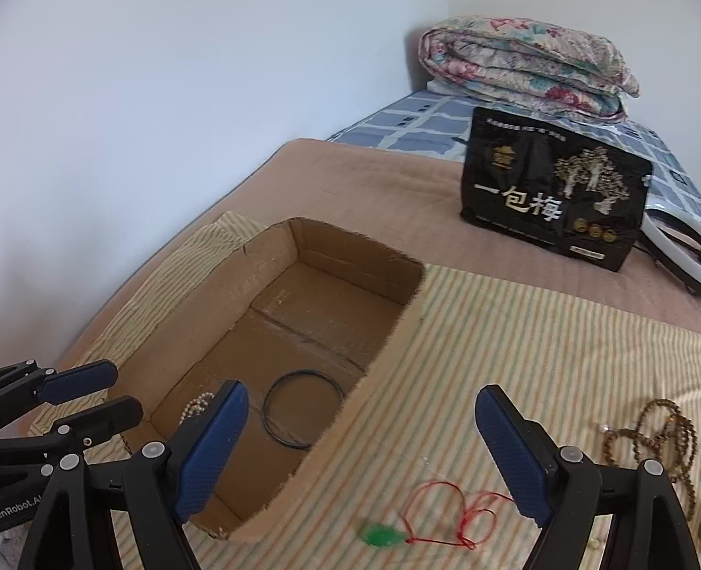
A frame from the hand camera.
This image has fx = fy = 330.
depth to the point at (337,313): 0.312m
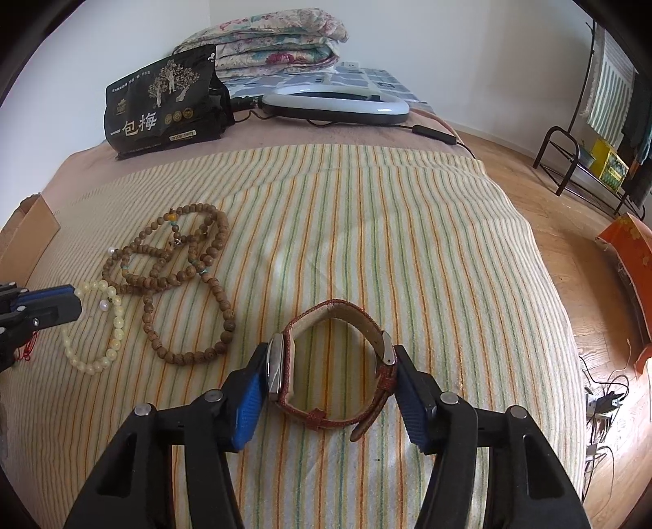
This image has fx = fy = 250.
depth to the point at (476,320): 0.134m
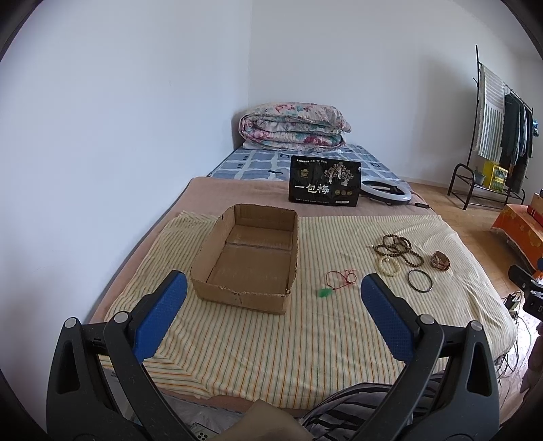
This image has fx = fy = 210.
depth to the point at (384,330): 0.076m
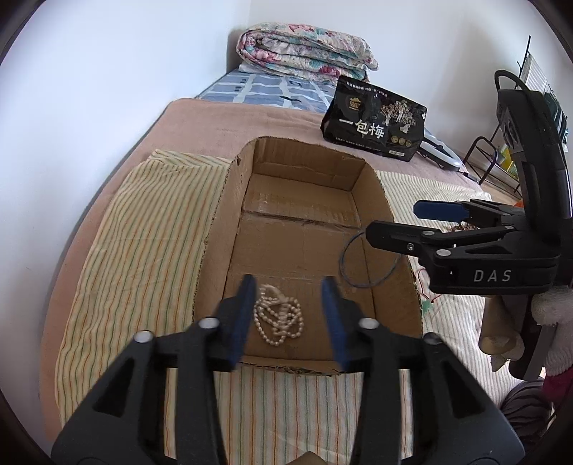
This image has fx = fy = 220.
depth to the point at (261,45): 0.816m
